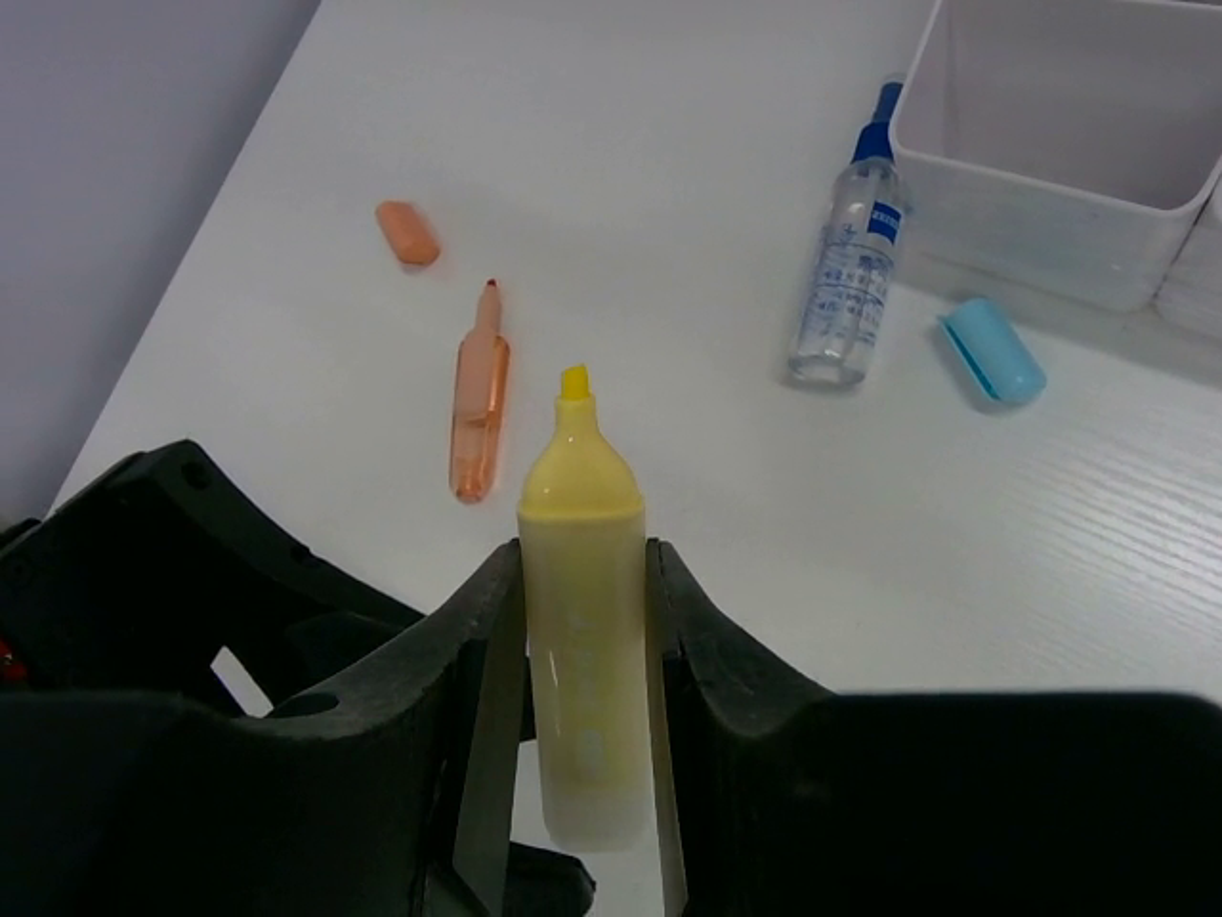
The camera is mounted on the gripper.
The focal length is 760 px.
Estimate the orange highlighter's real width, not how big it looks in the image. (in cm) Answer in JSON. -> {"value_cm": 2.6}
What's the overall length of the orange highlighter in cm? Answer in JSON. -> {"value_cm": 11.8}
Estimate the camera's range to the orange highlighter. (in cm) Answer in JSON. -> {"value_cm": 37.6}
